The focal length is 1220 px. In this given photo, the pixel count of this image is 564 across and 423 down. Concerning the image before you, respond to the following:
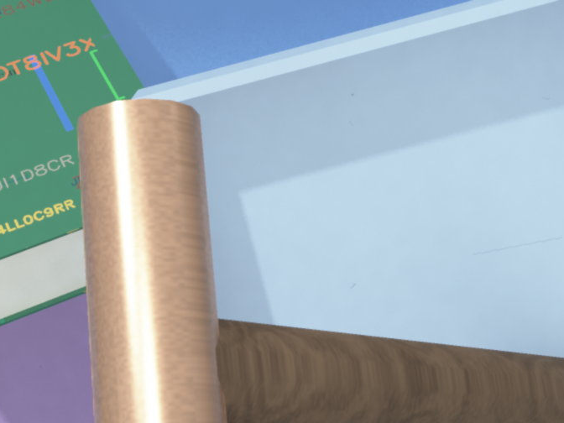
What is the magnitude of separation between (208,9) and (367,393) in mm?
270

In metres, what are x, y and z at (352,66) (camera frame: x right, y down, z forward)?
(0.021, -0.044, 0.375)

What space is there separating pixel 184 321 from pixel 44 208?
14.8 cm

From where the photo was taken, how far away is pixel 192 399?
239mm

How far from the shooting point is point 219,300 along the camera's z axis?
0.386 meters

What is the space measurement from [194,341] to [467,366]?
10.5 centimetres

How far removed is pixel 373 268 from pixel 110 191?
0.153m

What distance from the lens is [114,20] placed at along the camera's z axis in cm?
51.4

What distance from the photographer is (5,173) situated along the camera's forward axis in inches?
15.35

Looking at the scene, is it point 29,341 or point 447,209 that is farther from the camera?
point 29,341

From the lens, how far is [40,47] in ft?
1.419

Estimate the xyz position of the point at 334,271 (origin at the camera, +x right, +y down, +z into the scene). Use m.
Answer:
(0.017, 0.019, 0.386)

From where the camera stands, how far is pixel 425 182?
383mm

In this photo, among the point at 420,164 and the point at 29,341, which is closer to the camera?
the point at 420,164

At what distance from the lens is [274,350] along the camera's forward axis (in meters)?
0.263

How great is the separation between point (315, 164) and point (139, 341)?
0.495 feet

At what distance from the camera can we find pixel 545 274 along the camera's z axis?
0.390 m

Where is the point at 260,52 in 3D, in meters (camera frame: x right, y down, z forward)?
(-0.009, -0.067, 0.514)

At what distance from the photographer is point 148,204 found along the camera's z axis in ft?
0.810

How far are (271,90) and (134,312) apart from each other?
0.485ft
